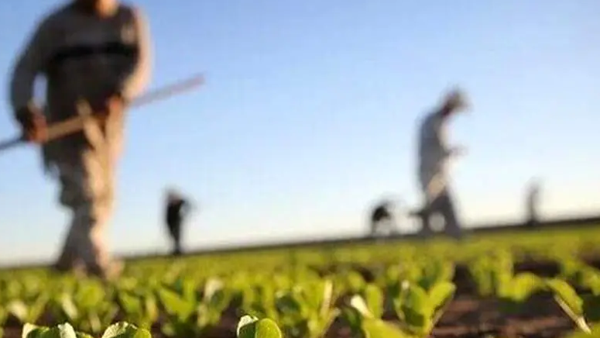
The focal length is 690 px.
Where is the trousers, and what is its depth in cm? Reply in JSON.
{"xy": [86, 208], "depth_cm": 439.8}
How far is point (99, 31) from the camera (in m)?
4.48
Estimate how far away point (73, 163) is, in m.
4.42
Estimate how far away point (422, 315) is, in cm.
191.4
